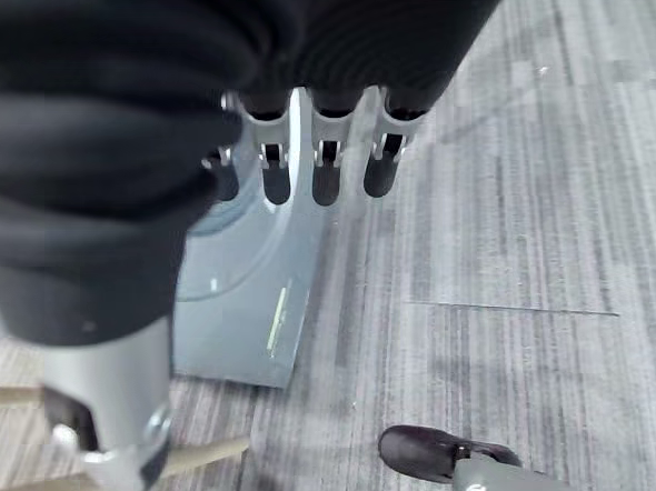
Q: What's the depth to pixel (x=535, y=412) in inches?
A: 18.9 in
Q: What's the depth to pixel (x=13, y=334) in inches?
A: 2.4 in
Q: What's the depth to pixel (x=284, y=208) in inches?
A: 20.3 in
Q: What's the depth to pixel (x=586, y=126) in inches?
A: 24.9 in
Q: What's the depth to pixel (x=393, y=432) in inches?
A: 19.8 in
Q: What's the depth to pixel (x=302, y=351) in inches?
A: 22.7 in
